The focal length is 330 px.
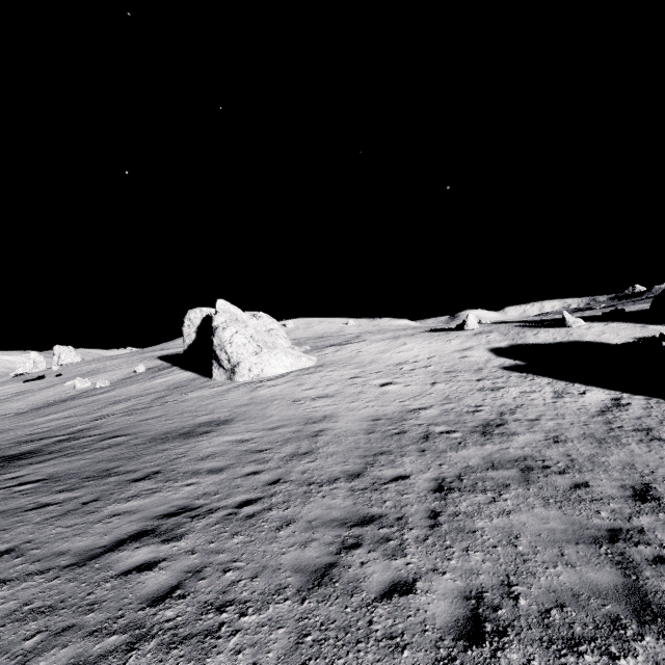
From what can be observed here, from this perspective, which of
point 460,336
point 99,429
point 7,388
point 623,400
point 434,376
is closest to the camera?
point 623,400

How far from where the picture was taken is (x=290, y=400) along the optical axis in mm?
19266

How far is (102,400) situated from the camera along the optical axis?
2966 cm

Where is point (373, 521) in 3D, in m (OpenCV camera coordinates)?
(0.81, 3.70, 6.53)

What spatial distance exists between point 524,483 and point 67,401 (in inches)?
1636

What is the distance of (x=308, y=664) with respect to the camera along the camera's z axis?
352cm

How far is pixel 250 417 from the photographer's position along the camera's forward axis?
16328mm

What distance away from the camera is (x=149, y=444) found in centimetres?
1341

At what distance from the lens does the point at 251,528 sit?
646 centimetres

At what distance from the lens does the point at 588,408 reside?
1502 centimetres

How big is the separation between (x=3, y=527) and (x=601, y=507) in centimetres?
1272

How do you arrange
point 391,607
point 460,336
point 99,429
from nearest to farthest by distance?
1. point 391,607
2. point 99,429
3. point 460,336

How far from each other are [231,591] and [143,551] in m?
2.29

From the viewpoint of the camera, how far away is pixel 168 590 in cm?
480

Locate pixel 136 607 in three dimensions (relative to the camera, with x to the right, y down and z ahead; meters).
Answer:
(-2.66, 3.73, 4.51)

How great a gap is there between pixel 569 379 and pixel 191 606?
75.6 feet

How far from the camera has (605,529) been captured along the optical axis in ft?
19.3

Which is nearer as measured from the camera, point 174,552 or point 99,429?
point 174,552

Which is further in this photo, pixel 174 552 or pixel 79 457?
pixel 79 457

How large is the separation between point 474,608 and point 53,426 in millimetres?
25853

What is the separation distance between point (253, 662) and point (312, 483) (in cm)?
495

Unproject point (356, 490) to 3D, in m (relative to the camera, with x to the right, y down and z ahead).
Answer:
(0.59, 3.80, 7.97)

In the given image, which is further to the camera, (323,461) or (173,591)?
(323,461)
